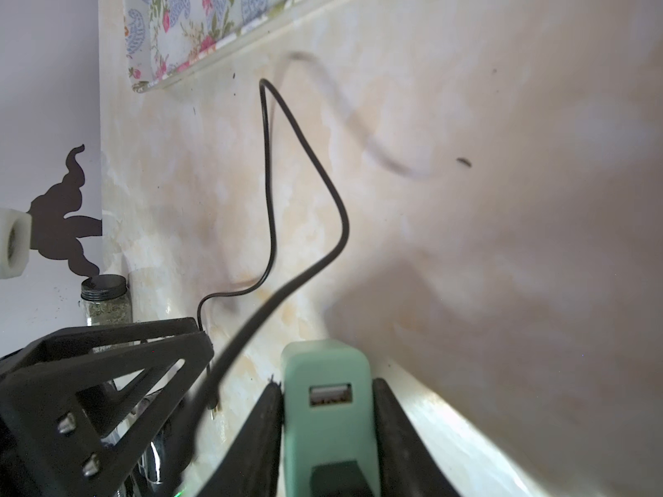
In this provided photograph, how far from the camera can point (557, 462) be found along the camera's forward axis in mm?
81

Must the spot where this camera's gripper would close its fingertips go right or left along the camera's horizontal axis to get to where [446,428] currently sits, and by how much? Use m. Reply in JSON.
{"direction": "right", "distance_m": 0.042}

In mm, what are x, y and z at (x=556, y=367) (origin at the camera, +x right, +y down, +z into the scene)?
(61, 30, 78)

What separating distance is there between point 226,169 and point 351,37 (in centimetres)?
10.2

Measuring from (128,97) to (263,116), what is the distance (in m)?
0.23

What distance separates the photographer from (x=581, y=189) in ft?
0.23

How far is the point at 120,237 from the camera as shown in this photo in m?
0.34

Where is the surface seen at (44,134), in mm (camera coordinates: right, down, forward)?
(-391, -145, 367)

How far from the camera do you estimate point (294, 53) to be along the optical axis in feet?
0.41

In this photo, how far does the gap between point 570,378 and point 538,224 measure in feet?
0.13

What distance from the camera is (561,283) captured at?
75mm

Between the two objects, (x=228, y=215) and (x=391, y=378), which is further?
(x=228, y=215)

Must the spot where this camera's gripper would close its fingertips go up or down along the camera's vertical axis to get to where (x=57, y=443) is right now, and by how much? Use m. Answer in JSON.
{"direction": "down", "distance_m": 0.027}

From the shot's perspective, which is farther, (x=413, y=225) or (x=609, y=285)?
(x=413, y=225)

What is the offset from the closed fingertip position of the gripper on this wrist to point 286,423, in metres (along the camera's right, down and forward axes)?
(-0.012, 0.000, -0.013)

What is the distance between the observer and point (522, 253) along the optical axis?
80 mm

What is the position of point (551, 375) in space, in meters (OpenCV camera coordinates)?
(0.060, 0.032, 0.079)

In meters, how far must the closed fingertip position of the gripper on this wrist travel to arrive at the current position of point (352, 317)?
0.03

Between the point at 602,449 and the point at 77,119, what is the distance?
0.57 m

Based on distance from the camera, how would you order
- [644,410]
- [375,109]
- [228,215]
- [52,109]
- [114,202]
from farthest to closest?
1. [52,109]
2. [114,202]
3. [228,215]
4. [375,109]
5. [644,410]

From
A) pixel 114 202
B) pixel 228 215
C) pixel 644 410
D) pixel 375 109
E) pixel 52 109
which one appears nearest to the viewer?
pixel 644 410

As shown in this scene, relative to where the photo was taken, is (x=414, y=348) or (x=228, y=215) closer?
(x=414, y=348)

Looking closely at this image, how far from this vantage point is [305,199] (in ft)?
0.43

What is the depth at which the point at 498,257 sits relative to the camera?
0.275 feet

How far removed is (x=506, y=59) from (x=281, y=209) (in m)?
0.10

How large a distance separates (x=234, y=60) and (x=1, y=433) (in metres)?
0.19

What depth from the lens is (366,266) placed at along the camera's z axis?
0.11 metres
